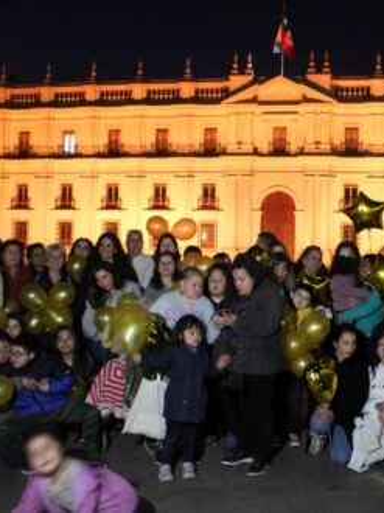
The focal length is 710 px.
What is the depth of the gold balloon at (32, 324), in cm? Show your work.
Edges: (23, 322), (45, 323)
Physical size ≈ 23.8 cm
Size in the image = √((45 − 23)² + (323 − 322)²) = 22 px
Distance from the camera = focal length × physical size / size in the image = 710 × 23.8 / 22 = 768.1 cm
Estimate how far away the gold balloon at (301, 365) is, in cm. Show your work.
Edges: (309, 352), (292, 374)
Physical size ≈ 27.3 cm
Size in the image = √((309 − 292)² + (374 − 352)²) = 28 px
Distance from the camera = focal length × physical size / size in the image = 710 × 27.3 / 28 = 692.2 cm
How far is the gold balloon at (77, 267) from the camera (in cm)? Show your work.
Edges: (77, 256), (77, 281)
Physical size ≈ 31.0 cm
Size in the image = 281 − 256 = 25 px
Distance from the camera = focal length × physical size / size in the image = 710 × 31.0 / 25 = 880.4 cm
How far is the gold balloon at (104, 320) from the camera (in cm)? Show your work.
Edges: (104, 306), (100, 331)
Physical size ≈ 27.1 cm
Size in the image = √((104 − 100)² + (331 − 306)²) = 25 px
Distance from the camera = focal length × physical size / size in the image = 710 × 27.1 / 25 = 769.6 cm
